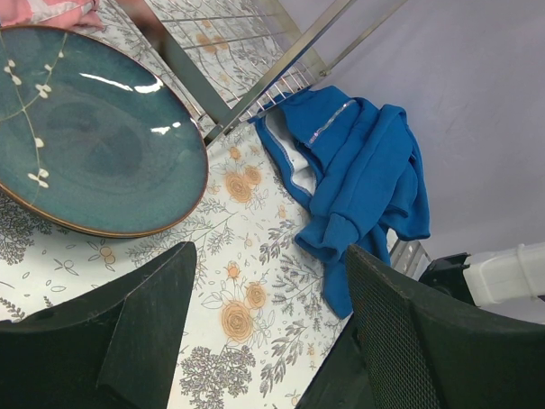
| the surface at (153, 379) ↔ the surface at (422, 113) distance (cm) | 71.5 |
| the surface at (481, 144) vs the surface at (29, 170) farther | surface at (481, 144) |
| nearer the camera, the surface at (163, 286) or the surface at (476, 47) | surface at (163, 286) |
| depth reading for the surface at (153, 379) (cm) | 9.9 |
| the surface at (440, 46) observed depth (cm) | 64.0 |
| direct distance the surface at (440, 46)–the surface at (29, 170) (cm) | 67.0 |
